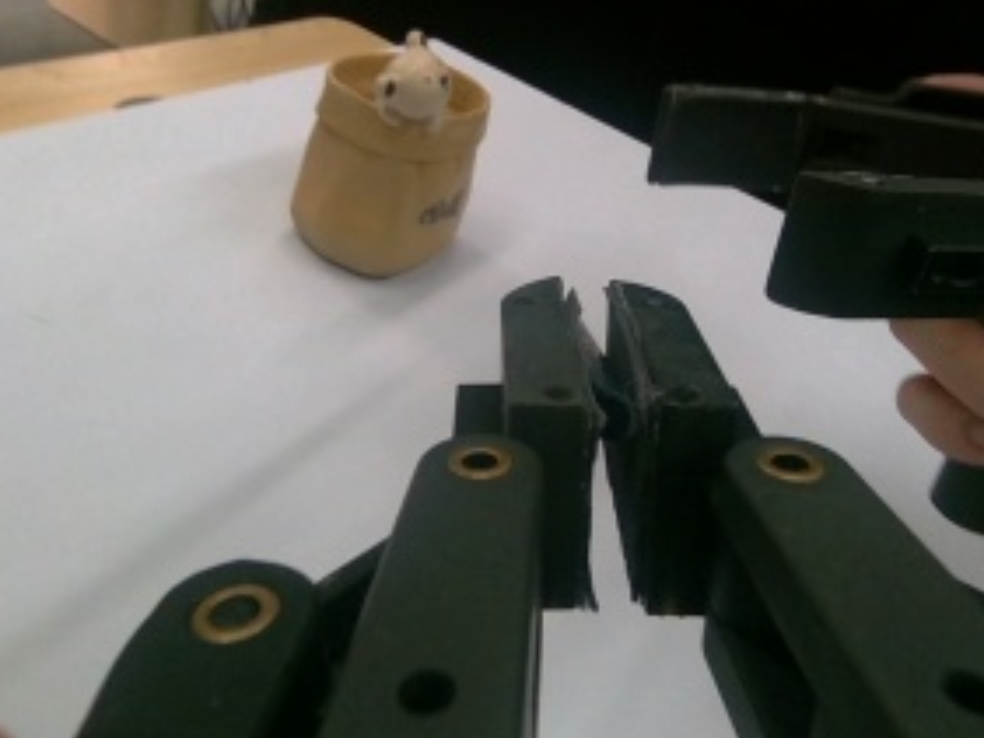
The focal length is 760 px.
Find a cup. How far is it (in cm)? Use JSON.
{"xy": [386, 166], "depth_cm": 31.4}
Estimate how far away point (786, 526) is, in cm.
6.5
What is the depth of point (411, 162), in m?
0.315
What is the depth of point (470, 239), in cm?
39.6
